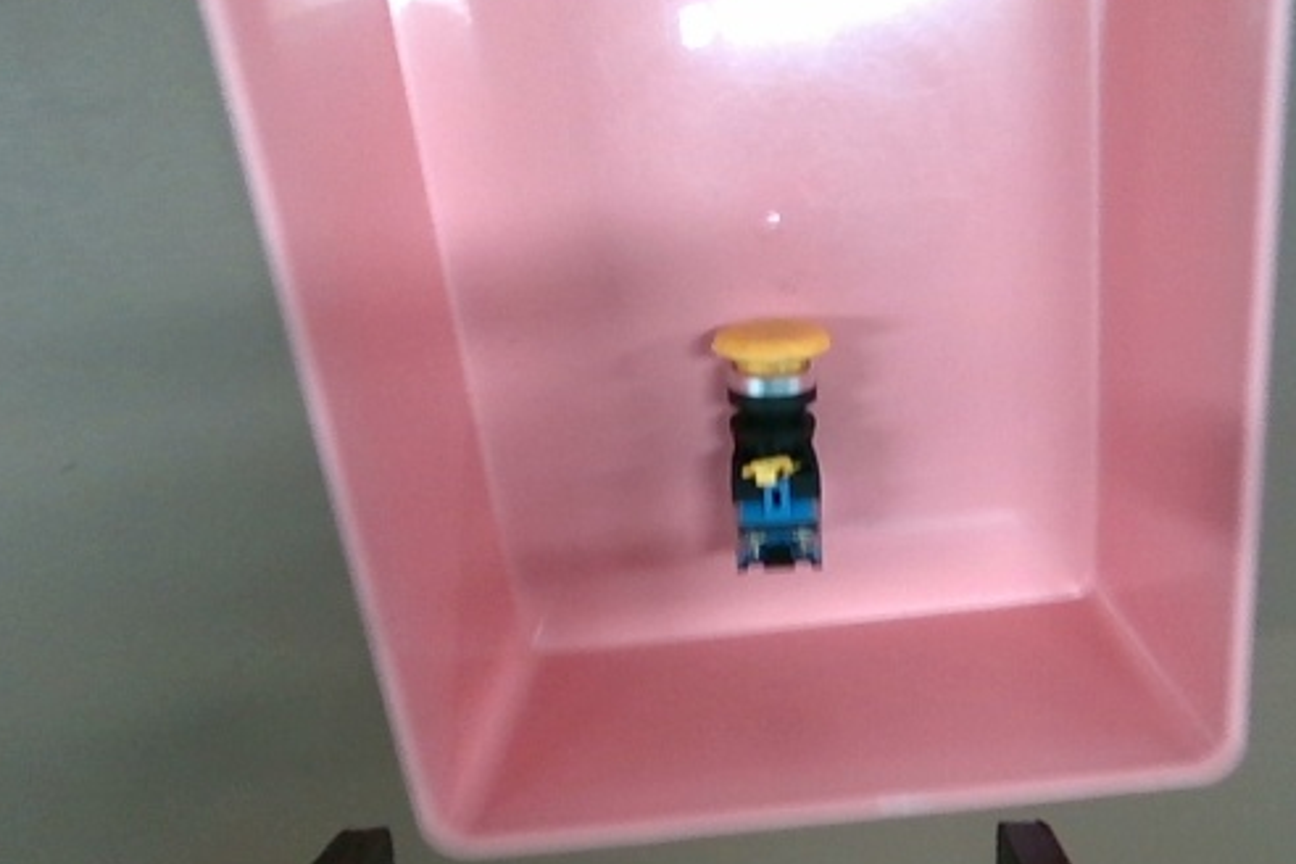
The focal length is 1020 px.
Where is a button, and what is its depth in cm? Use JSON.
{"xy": [765, 449], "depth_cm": 33.4}
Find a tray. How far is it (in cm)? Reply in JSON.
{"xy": [404, 438], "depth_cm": 30.5}
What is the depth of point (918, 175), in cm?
33.4
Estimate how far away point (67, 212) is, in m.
0.333
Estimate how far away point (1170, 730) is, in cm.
31.3
